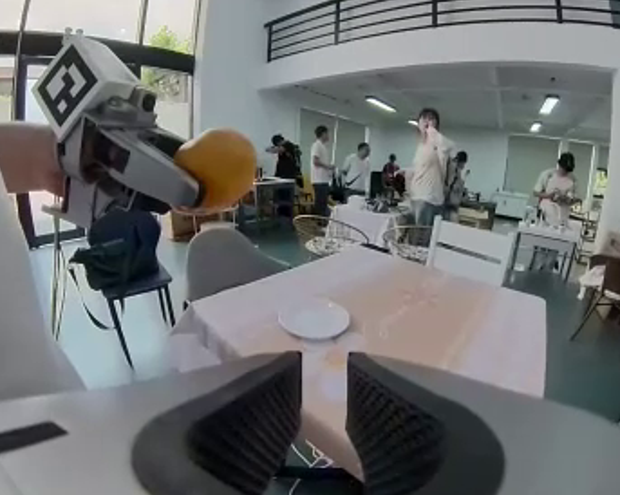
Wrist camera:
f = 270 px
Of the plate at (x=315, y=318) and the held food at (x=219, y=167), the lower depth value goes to the held food.
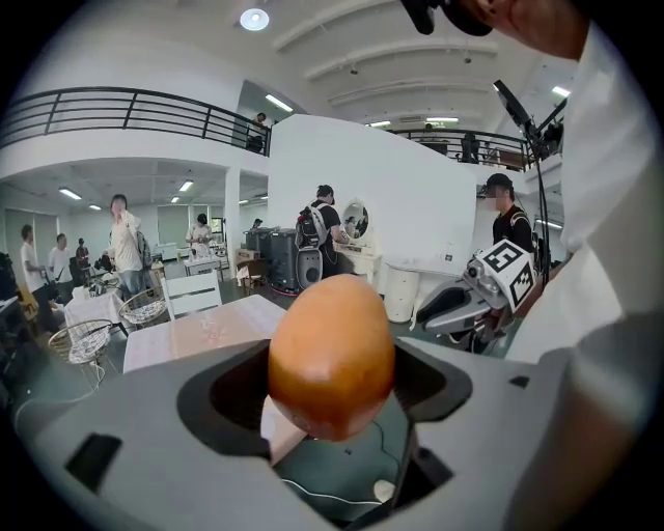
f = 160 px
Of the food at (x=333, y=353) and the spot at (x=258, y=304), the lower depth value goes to the food at (x=333, y=353).
